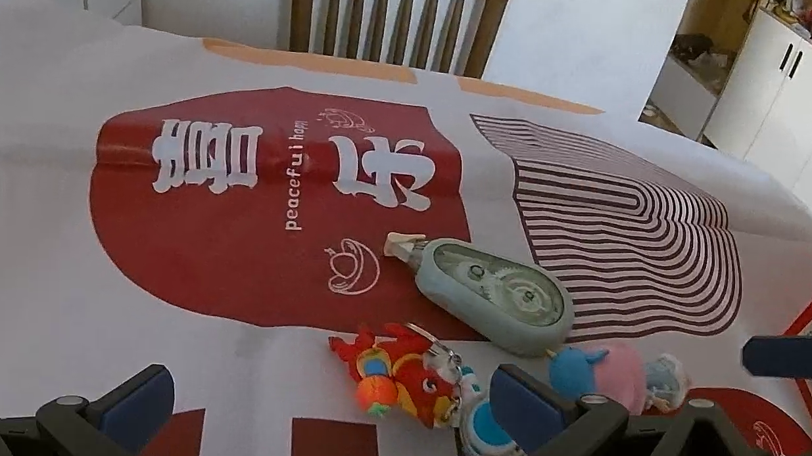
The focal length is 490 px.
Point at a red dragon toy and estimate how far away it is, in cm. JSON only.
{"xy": [398, 379], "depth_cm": 17.3}
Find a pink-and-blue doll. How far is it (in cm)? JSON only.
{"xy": [611, 372], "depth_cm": 17.7}
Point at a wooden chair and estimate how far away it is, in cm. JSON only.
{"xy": [398, 4], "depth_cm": 93.5}
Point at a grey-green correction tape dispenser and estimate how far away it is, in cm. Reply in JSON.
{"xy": [496, 297], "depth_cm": 21.7}
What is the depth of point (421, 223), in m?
0.261
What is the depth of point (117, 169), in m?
0.259
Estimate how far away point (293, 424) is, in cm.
17.2
